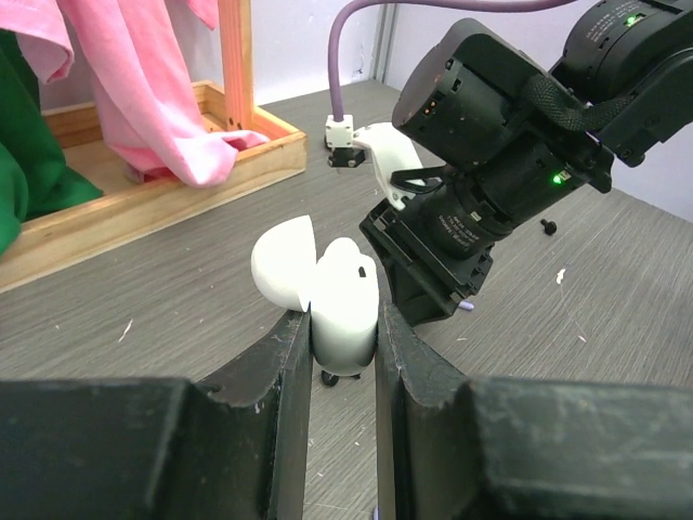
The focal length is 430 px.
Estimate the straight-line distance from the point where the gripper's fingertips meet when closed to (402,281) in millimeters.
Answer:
198

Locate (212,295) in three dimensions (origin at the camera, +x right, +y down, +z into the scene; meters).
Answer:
(-0.126, 0.031, 0.397)

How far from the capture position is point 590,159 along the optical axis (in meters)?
0.237

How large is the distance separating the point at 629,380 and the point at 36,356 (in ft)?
1.648

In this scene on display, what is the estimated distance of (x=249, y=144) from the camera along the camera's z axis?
523 mm

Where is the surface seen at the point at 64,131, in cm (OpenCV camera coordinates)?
(-36.1, -16.7, 53.6)

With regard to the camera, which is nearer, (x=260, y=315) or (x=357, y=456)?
(x=357, y=456)

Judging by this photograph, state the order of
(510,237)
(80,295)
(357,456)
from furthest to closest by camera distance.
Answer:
(510,237), (80,295), (357,456)

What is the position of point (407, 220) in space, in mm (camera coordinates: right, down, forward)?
(44, -30, 305)

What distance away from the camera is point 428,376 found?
0.268 feet

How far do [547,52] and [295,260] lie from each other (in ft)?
2.454

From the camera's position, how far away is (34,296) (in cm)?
37.1

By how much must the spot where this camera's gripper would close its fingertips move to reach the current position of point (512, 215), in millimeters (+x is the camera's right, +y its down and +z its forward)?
(108, -47, 119)

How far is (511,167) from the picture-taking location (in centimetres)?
25.2

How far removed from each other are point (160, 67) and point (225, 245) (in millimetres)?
218

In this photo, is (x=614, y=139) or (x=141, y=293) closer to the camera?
(x=614, y=139)

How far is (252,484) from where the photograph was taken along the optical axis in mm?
63

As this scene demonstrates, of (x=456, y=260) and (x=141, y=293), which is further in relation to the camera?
(x=141, y=293)

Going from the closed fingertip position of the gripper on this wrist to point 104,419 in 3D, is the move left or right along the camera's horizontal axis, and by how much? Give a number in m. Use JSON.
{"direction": "left", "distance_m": 0.016}

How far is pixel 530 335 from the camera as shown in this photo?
0.406 metres

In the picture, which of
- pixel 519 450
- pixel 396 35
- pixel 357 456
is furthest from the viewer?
pixel 396 35

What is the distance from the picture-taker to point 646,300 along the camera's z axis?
465mm

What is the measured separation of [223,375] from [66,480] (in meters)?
0.053

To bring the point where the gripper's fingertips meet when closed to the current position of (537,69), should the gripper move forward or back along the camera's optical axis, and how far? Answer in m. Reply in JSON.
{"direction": "forward", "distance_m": 0.069}

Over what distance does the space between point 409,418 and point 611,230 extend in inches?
24.09

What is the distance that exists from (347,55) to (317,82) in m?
0.092

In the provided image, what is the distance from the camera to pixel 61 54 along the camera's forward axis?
26.6 cm
